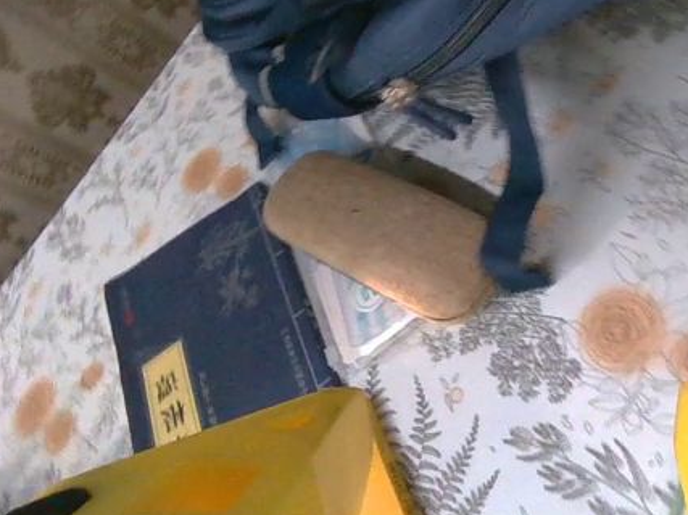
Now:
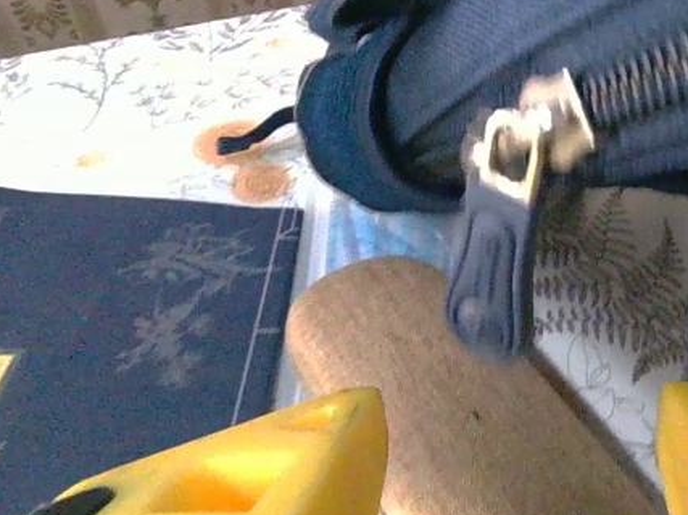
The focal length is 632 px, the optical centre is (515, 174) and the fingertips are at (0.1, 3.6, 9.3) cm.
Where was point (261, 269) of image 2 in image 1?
[257, 227]
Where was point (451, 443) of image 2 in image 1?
[352, 231]
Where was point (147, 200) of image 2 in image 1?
[183, 233]
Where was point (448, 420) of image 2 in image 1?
[343, 220]
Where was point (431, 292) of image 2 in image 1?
[319, 164]
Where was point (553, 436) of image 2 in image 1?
[391, 196]
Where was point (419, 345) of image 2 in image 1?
[319, 194]
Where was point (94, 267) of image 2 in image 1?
[183, 282]
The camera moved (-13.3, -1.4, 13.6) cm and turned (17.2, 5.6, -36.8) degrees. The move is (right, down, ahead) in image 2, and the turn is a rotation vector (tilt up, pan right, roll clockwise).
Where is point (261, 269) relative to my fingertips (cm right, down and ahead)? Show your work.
Match in image 1: (257, 227)
Lens distortion: small
With the camera's turn undone = (257, 227) rotated by (-17.2, -5.6, 36.8) degrees = (136, 217)
Parallax in x = 136 - 261 = -125 px
Pixels from centre = 136 - 515 = -379 px
Depth = (focal length * move right - pixels from centre * move ahead) / parallax = (632 * (-13.3) - (-379) * 13.6) / (-125) = (-8405.6 - (-5154.4)) / (-125) = -3251.2 / (-125) = 26.0 cm
Right of the camera = (x - centre x) * depth / focal length = (261 - 515) * 26.0 / 632 = -10.4 cm
Down from the camera = (y - centre y) * depth / focal length = (269 - 174) * 26.0 / 632 = 3.9 cm
From the fingertips = (right, down, depth) - fingertips = (-10.4, 3.9, 26.0) - (0.1, 3.6, 9.3) = (-10.5, 0.3, 16.7) cm
Would the fingertips close on that exact spot? no
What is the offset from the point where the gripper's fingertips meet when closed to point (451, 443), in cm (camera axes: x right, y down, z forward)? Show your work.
Match in image 1: (352, 231)
Lens distortion: small
With the camera's turn undone = (352, 231) rotated by (-17.2, -5.6, 36.8) degrees = (215, 282)
Parallax in x = 215 - 451 = -236 px
Pixels from centre = 215 - 515 = -300 px
Depth = (focal length * move right - pixels from centre * move ahead) / parallax = (632 * (-13.3) - (-300) * 13.6) / (-236) = (-8405.6 - (-4080)) / (-236) = -4325.6 / (-236) = 18.3 cm
Right of the camera = (x - centre x) * depth / focal length = (451 - 515) * 18.3 / 632 = -1.9 cm
Down from the camera = (y - centre y) * depth / focal length = (443 - 174) * 18.3 / 632 = 7.8 cm
From the fingertips = (right, down, depth) - fingertips = (-1.9, 7.8, 18.3) - (0.1, 3.6, 9.3) = (-2.0, 4.2, 9.0) cm
Would the fingertips close on that exact spot? no
